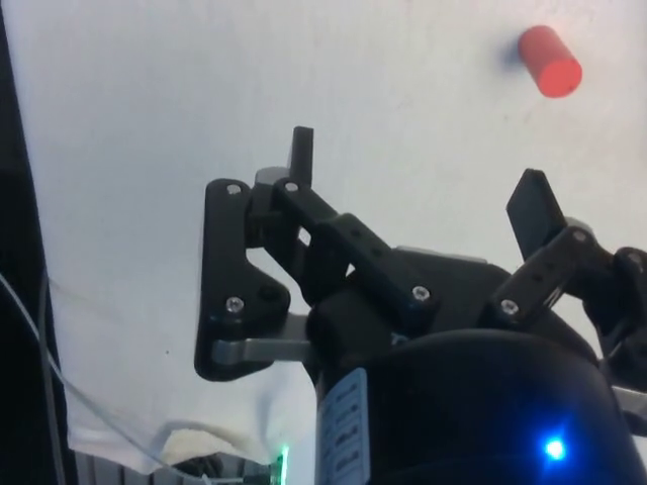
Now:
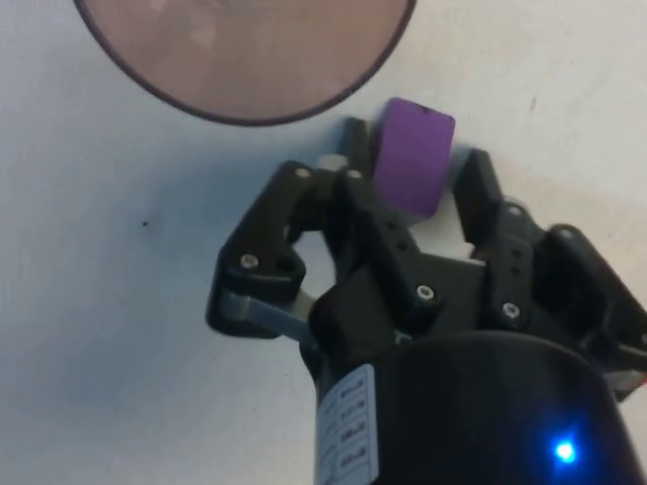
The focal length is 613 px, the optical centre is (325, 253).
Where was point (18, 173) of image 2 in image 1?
out of view
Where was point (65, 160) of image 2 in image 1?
out of view
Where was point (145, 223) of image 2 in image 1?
out of view
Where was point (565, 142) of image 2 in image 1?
out of view
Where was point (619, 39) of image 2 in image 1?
out of view
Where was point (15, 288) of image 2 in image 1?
[170, 40]
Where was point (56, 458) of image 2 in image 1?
[179, 190]
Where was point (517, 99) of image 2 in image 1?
out of view
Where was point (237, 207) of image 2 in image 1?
out of view
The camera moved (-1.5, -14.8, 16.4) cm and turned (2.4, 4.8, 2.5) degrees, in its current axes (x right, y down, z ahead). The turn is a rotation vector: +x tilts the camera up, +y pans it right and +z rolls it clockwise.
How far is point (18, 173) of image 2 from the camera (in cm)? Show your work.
Match in image 1: out of view, so can't triangulate
Depth ≈ 25.1 cm
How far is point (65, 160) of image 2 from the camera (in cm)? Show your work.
Match in image 1: out of view, so can't triangulate
Depth ≈ 24.8 cm
